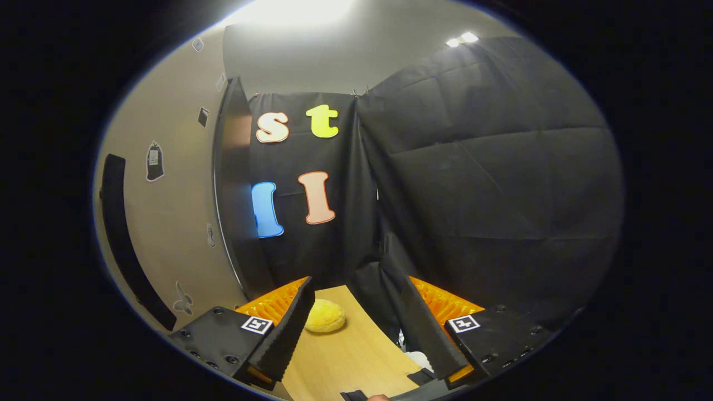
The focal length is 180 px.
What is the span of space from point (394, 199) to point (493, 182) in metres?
0.46

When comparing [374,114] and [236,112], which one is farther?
[374,114]

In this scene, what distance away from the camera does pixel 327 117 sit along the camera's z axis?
86.7 cm

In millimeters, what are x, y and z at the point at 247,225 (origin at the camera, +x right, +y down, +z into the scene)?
(-329, 72, 457)

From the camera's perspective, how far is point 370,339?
0.41 metres

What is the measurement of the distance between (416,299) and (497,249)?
1.664 ft

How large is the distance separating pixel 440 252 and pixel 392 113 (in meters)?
0.70

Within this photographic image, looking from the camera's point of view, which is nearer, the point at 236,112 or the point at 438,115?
the point at 236,112

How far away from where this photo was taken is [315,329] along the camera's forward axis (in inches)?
16.76

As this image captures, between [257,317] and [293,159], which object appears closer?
[257,317]

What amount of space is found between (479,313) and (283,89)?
1225 millimetres

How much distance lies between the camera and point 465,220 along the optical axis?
1.657ft

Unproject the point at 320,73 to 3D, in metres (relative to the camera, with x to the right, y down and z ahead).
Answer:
(-0.251, -1.016, 0.875)

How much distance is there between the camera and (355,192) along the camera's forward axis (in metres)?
0.92

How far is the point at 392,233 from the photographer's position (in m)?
0.89

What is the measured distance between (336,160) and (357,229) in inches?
16.90

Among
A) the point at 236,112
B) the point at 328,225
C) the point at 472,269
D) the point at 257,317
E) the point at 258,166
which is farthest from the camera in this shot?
the point at 328,225

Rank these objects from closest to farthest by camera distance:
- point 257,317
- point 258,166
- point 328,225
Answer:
point 257,317 < point 258,166 < point 328,225

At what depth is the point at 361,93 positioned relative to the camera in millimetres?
952

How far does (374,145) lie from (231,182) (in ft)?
2.28

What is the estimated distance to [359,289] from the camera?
3.029 ft

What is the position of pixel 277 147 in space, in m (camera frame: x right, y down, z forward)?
(-0.395, -0.323, 0.776)

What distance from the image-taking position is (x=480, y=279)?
45.0cm
